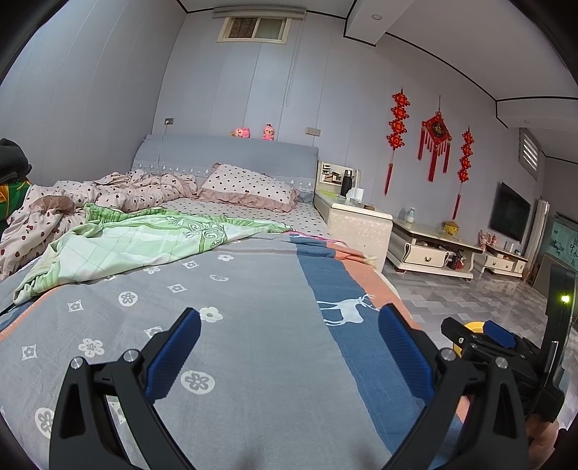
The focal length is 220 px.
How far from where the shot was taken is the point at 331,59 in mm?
1880

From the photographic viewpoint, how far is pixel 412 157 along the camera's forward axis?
7.524ft

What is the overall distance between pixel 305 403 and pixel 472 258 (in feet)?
9.880

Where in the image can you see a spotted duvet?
(126, 192)

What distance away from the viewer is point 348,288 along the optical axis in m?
0.539

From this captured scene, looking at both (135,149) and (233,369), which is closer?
(233,369)

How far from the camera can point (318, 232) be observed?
1192 millimetres

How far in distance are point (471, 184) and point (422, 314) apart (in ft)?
8.074

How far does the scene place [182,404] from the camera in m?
0.196

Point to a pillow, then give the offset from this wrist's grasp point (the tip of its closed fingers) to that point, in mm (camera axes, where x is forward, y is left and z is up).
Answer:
(249,184), offset (1586, 313, 529)

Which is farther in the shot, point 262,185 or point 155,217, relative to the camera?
point 262,185

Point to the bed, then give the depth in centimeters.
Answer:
[253,289], 50.2 centimeters

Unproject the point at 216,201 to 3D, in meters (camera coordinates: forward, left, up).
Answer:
(1.609, 0.548, 0.346)

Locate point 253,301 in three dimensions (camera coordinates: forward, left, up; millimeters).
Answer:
(459, 75, -116)

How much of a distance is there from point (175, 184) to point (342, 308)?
159.6cm

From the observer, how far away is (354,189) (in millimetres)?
1859

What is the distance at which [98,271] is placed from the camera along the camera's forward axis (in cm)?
38.3

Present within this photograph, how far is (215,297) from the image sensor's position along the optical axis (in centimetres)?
44.7

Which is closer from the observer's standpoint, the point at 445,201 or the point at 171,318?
the point at 171,318

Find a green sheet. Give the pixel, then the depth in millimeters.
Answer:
(145, 239), 626 millimeters

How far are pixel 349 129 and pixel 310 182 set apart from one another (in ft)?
2.838
